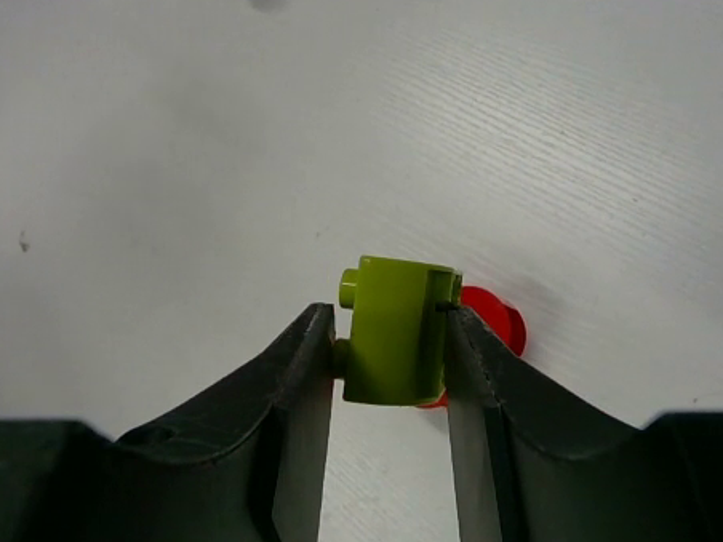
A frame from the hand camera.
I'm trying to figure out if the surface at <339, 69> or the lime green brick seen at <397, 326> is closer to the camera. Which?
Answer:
lime green brick seen at <397, 326>
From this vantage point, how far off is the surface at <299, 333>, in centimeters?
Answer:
12.2
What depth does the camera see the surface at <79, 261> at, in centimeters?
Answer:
44.0
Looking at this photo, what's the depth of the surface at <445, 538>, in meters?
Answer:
0.089
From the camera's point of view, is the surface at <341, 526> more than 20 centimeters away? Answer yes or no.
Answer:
yes
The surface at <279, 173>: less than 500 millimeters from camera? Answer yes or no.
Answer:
yes
